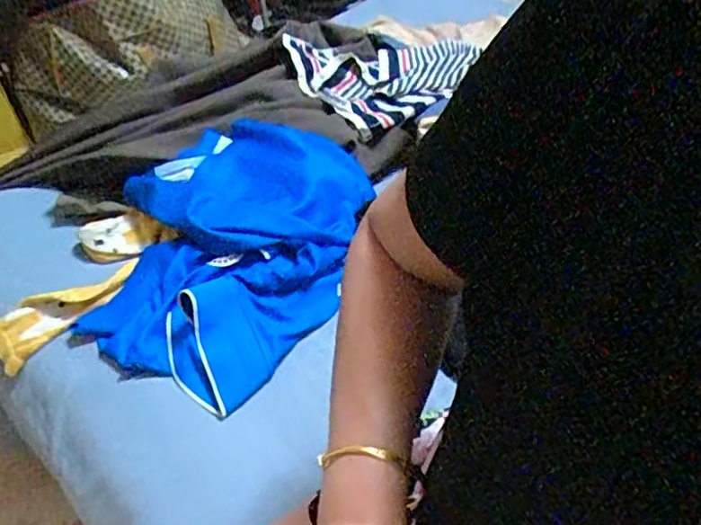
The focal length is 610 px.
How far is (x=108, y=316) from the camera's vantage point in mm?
776

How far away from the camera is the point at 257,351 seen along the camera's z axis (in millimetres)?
723

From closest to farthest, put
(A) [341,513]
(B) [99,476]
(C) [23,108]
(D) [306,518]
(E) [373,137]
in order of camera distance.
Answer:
(A) [341,513]
(D) [306,518]
(B) [99,476]
(E) [373,137]
(C) [23,108]

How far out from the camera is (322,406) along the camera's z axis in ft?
2.28

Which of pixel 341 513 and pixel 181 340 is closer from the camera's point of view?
pixel 341 513

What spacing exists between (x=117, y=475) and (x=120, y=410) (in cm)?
7.3

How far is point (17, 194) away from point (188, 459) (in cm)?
53.3

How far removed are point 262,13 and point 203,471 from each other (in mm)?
2095

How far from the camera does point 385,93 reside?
977 millimetres

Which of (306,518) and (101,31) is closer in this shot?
(306,518)

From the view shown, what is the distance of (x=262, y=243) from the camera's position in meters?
0.80

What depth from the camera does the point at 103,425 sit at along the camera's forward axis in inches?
27.02

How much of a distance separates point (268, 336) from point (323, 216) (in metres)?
0.19

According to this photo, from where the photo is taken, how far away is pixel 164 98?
0.93 m

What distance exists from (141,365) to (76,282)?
0.623ft

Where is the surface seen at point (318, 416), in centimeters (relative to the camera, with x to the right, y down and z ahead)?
(-3.6, 17.2, 68.4)

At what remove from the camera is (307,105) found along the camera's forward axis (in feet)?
3.06

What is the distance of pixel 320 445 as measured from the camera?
2.179 feet

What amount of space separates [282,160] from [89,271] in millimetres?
305

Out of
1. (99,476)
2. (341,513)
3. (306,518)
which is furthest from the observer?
(99,476)

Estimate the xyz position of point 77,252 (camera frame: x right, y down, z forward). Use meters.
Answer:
(-0.382, -0.014, 0.860)

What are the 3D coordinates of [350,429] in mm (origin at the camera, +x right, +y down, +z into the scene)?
(0, 113, 417)

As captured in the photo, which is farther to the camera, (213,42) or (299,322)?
(213,42)
